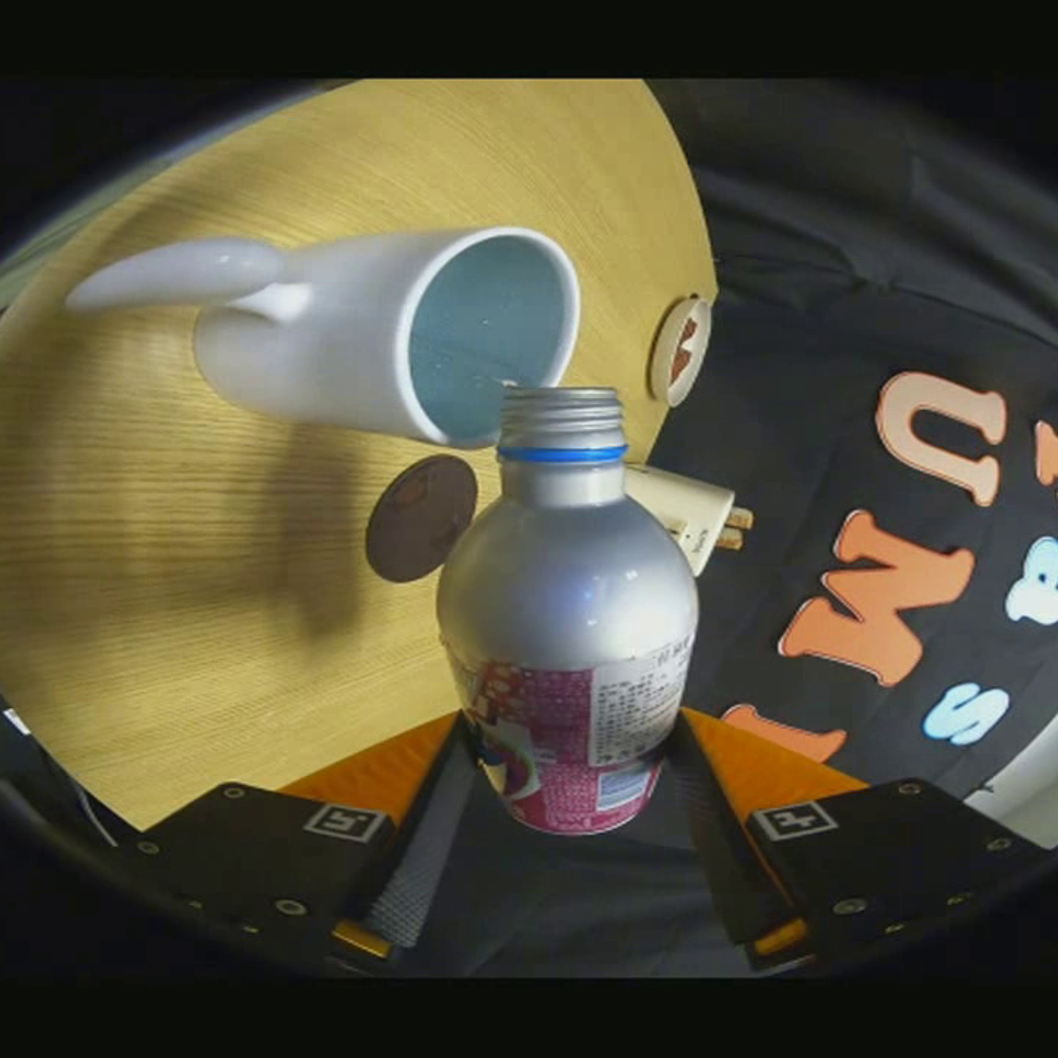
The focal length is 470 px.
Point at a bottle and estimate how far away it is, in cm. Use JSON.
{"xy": [567, 617], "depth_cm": 10.0}
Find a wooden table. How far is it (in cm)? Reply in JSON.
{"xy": [165, 588], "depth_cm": 13.2}
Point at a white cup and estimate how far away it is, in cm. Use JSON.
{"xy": [371, 337], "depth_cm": 8.8}
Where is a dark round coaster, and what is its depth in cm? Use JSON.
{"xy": [419, 517], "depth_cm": 27.5}
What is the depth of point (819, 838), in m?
0.06
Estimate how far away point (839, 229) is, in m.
0.61
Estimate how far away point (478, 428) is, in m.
0.13
